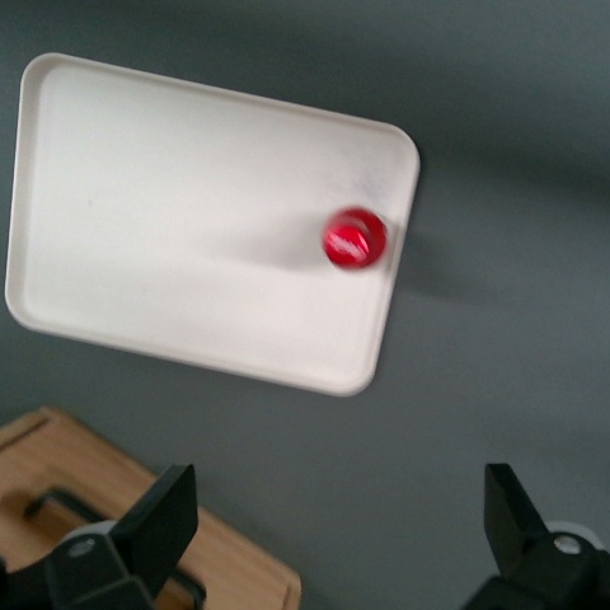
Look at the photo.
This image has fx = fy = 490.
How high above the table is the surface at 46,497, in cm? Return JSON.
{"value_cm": 11.9}
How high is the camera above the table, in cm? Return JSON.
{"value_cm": 48.8}
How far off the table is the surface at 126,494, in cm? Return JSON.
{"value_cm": 4.8}
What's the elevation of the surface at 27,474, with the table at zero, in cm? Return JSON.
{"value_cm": 9.2}
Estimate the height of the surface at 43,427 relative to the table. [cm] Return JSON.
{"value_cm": 3.1}
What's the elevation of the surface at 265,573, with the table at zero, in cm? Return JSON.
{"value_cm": 2.8}
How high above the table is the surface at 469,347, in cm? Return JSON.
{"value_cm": 0.0}
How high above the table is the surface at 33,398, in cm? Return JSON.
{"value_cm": 0.0}
